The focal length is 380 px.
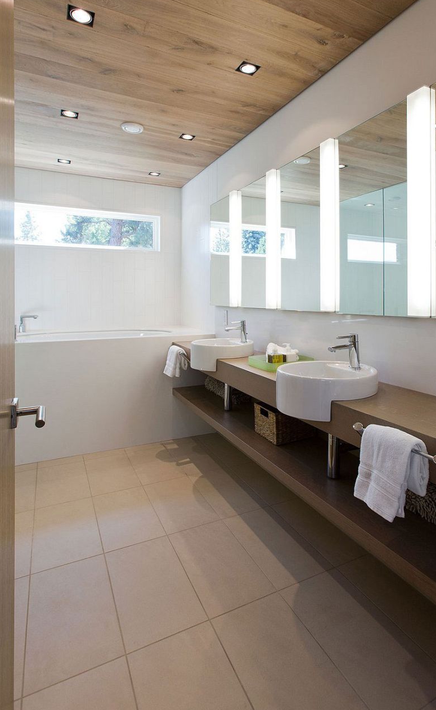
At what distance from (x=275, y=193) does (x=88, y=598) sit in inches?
100

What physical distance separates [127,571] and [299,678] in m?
0.89

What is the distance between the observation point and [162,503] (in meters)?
2.47

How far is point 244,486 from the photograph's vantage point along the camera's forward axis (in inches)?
105

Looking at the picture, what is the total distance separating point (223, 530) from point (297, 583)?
0.53m

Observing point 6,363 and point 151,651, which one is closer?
point 6,363

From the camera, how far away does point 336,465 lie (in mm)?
1774

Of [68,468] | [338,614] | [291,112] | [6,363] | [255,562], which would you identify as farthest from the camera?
[68,468]

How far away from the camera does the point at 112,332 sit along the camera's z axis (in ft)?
13.6

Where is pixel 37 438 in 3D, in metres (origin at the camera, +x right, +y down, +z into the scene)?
(-1.44, 0.66, 3.10)

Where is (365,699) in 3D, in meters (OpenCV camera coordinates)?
(0.47, 1.09, 1.26)

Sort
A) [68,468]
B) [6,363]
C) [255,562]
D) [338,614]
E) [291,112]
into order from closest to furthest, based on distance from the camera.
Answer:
[6,363]
[338,614]
[255,562]
[291,112]
[68,468]

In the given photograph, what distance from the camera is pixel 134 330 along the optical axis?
4.24 meters

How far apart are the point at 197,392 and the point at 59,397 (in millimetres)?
1141

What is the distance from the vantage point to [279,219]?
258 centimetres

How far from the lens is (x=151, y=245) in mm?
4327

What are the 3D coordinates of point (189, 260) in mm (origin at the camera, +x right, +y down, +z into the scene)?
(-317, -1060, 4157)

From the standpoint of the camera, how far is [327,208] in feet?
7.05

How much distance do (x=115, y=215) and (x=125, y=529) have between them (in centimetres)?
324

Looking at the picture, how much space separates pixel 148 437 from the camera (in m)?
3.50

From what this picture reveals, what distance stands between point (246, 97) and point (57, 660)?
119 inches

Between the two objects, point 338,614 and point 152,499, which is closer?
point 338,614

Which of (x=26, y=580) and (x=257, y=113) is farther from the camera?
(x=257, y=113)
